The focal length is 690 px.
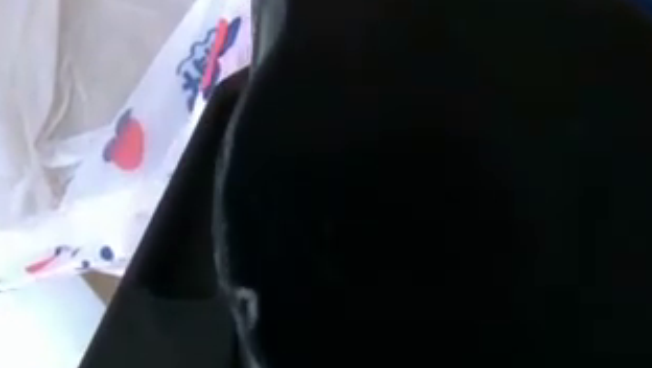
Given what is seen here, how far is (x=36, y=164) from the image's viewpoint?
0.337 m

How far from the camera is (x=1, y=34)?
1.095 ft

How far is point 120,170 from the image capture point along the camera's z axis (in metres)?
0.302

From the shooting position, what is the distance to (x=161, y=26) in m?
0.306

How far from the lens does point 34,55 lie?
34.6 centimetres

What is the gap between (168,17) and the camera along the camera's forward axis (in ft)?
0.995

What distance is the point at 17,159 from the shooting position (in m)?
0.341

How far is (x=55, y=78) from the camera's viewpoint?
0.349 meters
